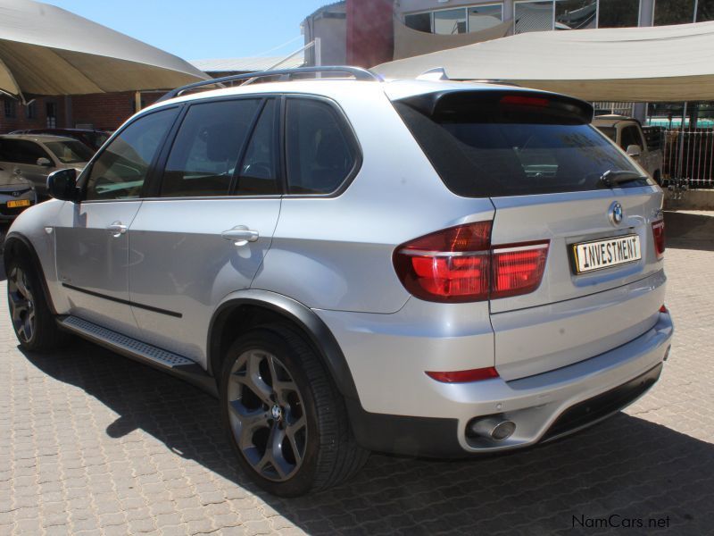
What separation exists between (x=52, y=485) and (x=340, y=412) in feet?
5.04

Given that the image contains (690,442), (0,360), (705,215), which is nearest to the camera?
(690,442)

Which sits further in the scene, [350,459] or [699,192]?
[699,192]

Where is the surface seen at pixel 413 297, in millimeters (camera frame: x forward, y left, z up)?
(2508, -201, -106)

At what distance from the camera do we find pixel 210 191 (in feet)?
11.4

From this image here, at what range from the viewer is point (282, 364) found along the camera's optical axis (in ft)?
9.60

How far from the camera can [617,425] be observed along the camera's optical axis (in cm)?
398

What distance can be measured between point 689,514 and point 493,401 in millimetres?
1257

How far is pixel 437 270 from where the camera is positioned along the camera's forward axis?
247 centimetres

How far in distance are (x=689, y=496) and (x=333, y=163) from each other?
219cm

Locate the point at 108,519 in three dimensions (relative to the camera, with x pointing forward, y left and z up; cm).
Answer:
(303, 106, -108)

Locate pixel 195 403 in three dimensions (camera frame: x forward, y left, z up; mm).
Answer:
(4379, 998, -838)

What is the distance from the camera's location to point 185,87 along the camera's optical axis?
13.7ft

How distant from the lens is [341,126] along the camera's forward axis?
2941 millimetres

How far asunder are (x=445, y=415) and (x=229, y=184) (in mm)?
1561

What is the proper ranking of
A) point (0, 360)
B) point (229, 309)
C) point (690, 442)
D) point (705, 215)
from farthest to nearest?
point (705, 215) > point (0, 360) > point (690, 442) > point (229, 309)

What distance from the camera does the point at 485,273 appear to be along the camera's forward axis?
250cm

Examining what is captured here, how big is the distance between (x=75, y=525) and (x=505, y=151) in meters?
2.36

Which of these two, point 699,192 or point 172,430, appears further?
point 699,192

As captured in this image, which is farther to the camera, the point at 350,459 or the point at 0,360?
the point at 0,360

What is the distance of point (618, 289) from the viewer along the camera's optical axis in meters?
3.00

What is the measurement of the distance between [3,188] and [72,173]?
8.34 metres

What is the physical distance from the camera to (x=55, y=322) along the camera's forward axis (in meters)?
4.77
